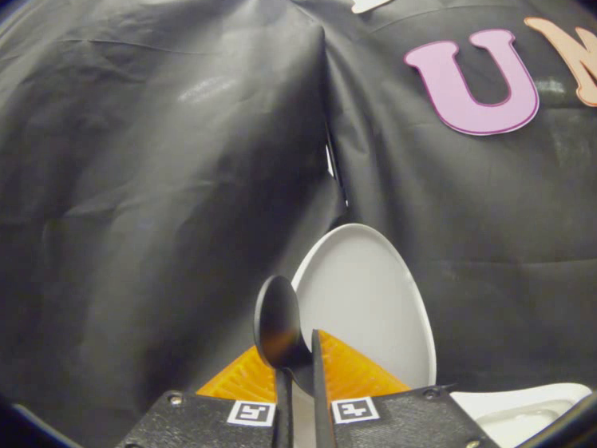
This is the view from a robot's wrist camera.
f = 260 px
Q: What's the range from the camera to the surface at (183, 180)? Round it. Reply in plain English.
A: The camera is 35 centimeters from the surface at (183, 180).
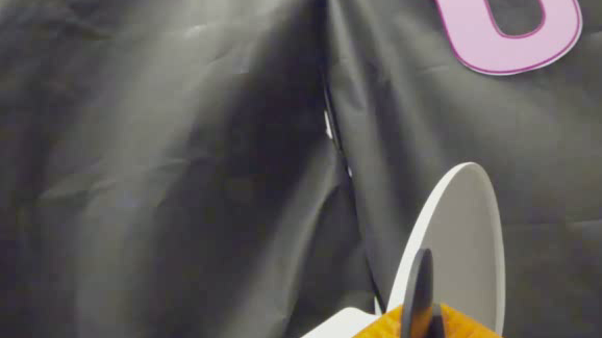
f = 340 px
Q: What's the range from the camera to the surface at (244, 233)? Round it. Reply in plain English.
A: The camera is 49 centimeters from the surface at (244, 233).
